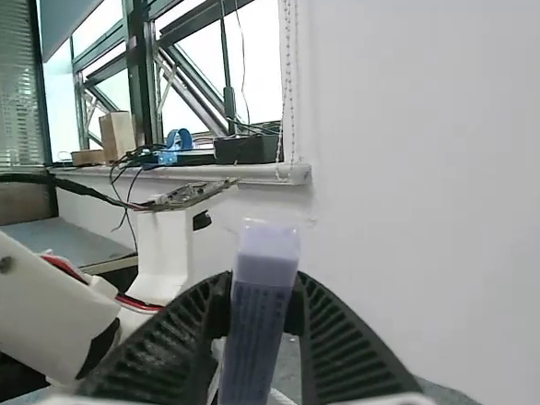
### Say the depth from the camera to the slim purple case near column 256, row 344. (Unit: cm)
12.8 centimeters

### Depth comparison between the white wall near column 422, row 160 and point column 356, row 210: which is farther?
point column 356, row 210

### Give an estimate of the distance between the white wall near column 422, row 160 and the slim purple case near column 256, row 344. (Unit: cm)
46.5 centimeters

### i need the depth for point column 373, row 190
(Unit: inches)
23.8 inches

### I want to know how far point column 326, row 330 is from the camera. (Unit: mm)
101 millimeters

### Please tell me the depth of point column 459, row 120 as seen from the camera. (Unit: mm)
489 millimeters

